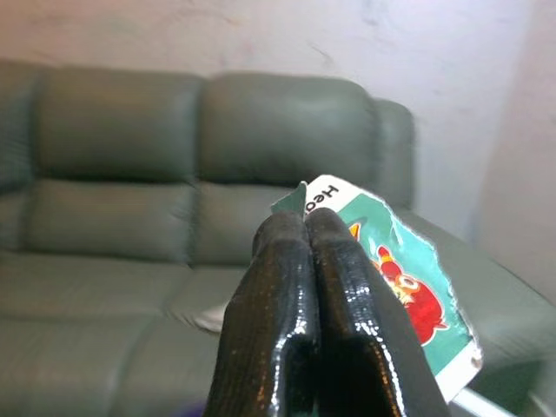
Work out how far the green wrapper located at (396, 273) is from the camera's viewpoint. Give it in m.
0.126
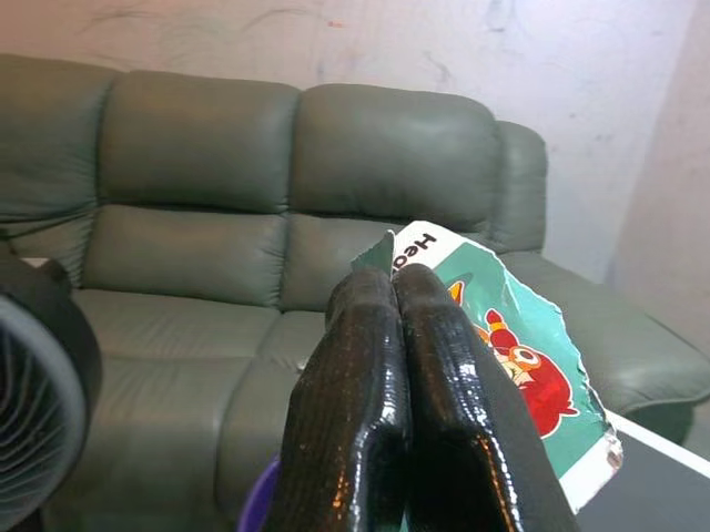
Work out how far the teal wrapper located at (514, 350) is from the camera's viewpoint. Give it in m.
0.124
